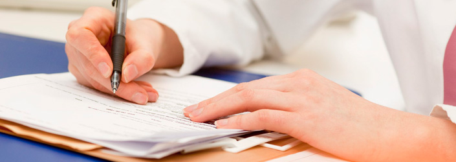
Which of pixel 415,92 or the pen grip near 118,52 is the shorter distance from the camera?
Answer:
the pen grip near 118,52
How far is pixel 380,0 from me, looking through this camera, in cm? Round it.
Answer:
75 cm
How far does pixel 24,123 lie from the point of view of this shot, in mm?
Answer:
489 mm
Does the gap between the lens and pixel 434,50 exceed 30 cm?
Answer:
yes
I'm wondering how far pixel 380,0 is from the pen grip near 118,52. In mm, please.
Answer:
334 mm
